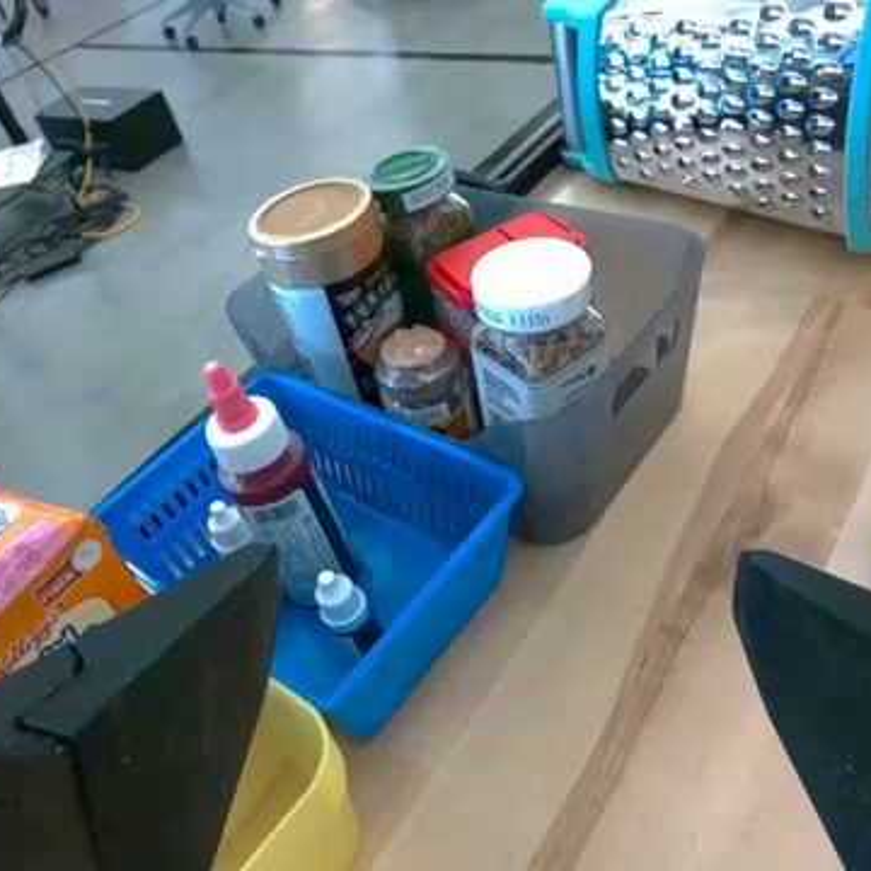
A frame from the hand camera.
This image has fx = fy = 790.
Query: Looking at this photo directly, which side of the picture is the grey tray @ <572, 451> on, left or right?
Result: right
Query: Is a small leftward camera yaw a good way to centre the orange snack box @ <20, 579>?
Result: yes
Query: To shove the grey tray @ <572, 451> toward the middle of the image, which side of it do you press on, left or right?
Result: right
